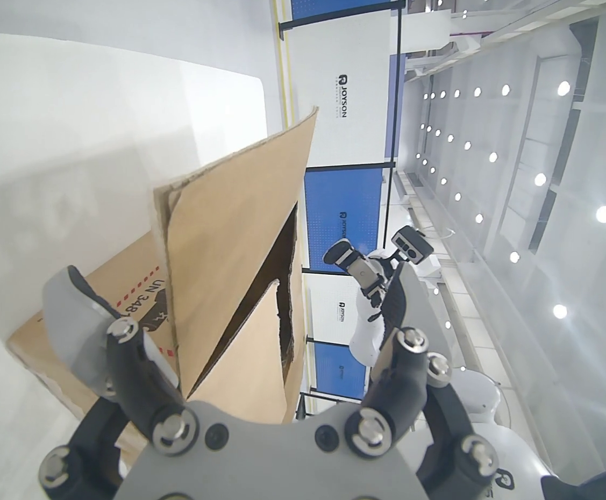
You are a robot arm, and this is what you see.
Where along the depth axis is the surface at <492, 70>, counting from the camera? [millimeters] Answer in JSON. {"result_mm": 5263}
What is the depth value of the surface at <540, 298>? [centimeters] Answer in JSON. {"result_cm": 455.7}
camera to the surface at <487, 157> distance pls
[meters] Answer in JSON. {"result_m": 5.611}
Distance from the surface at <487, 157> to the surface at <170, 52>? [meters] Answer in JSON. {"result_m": 6.391}
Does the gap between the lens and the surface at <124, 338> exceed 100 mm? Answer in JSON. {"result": false}
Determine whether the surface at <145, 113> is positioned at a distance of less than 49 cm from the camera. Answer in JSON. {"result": true}
